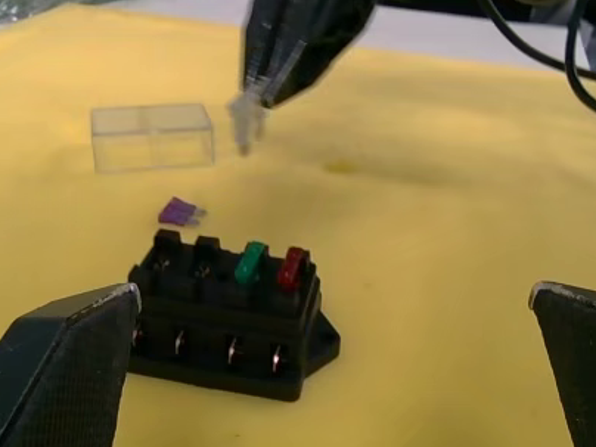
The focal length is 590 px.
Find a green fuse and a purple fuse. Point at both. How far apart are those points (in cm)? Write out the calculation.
Green fuse: pixel (248, 263), depth ~ 18.8 cm
Purple fuse: pixel (177, 211), depth ~ 28.0 cm
Difference in the image plane ~ 4.6 cm
Depth difference = 28.0 - 18.8 = 9.2 cm
Total distance = sqrt(difference in the image plane**2 + depth difference**2) = sqrt(4.6**2 + 9.2**2) = 10.3 cm
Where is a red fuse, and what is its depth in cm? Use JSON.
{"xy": [291, 269], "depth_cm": 18.4}
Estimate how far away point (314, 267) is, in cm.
19.3
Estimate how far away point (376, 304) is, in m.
0.233
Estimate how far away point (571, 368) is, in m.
0.091
